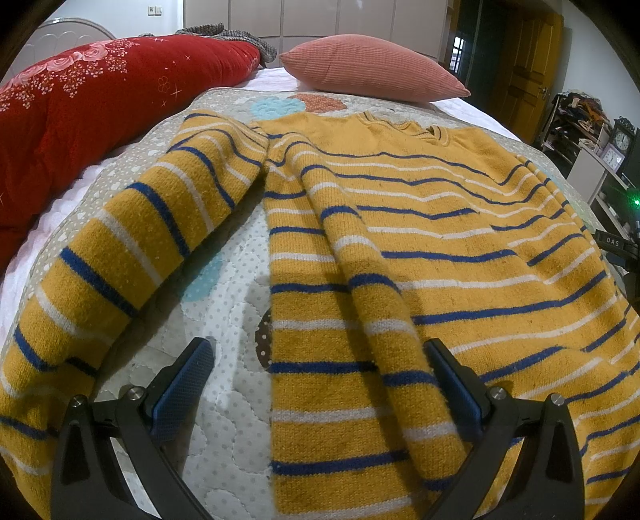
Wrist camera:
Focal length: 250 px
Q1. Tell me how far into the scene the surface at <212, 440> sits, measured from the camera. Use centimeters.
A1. 7.1 centimeters.

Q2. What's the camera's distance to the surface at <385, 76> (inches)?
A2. 15.1 inches.

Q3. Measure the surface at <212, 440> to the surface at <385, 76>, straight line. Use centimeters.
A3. 59.2 centimeters.

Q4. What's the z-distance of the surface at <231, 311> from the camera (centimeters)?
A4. 11.3 centimeters.

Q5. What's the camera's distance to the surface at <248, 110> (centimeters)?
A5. 31.8 centimeters.

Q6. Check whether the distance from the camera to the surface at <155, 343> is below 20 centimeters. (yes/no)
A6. Yes.

